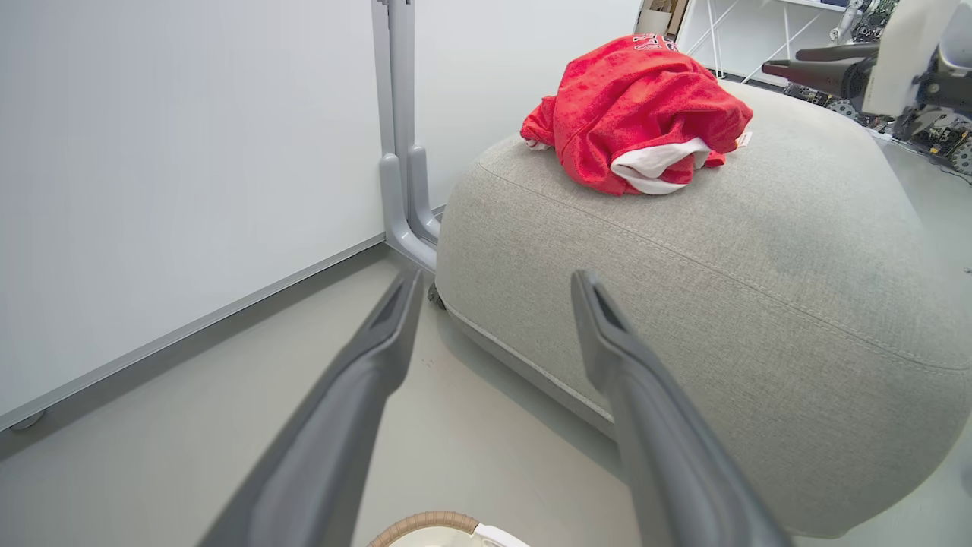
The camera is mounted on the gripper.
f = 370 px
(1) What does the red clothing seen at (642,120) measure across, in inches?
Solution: 6.9
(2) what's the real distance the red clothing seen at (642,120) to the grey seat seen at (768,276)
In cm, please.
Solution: 18.5
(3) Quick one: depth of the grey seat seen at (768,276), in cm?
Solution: 32.3
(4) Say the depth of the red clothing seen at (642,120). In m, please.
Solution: 0.358
